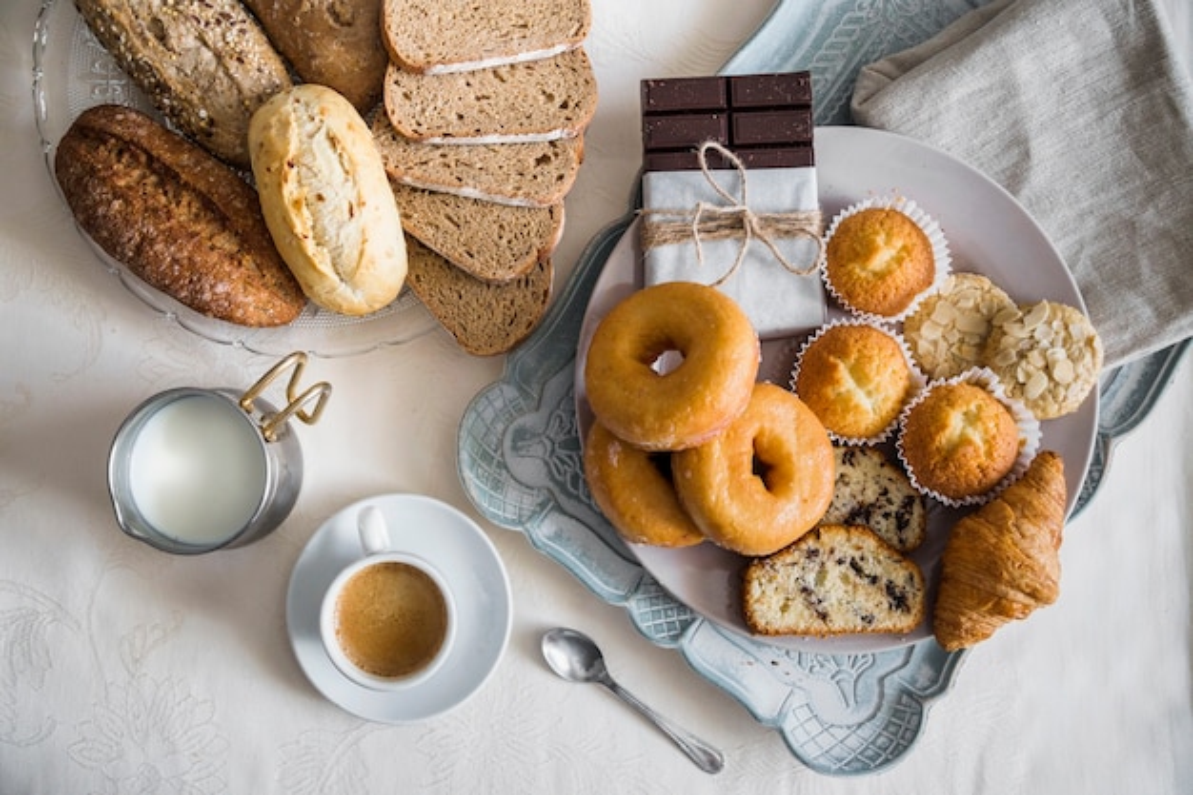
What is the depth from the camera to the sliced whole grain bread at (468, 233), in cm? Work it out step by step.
Opposite edges: (398, 208), (562, 229)
True span across the view ≈ 8.8 cm
Apparent span = sqrt((562 - 398)^2 + (229 - 208)^2) = 165 px
Focal length ≈ 1510 px
Depth = focal length * true span / apparent span = 1510 * 8.8 / 165 = 80.5 cm
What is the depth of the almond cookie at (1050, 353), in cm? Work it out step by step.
Opposite edges: (983, 358), (1103, 358)
True span across the view ≈ 6.2 cm
Apparent span = 1103 - 983 = 120 px
Depth = focal length * true span / apparent span = 1510 * 6.2 / 120 = 78.0 cm
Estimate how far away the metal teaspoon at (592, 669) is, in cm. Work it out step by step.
Opposite edges: (541, 638), (724, 759)
True span across the view ≈ 11.9 cm
Apparent span = sqrt((724 - 541)^2 + (759 - 638)^2) = 219 px
Depth = focal length * true span / apparent span = 1510 * 11.9 / 219 = 82.1 cm
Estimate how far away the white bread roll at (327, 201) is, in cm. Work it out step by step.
Opposite edges: (291, 86), (366, 315)
True span across the view ≈ 12.0 cm
Apparent span = sqrt((366 - 291)^2 + (315 - 86)^2) = 241 px
Depth = focal length * true span / apparent span = 1510 * 12.0 / 241 = 75.2 cm
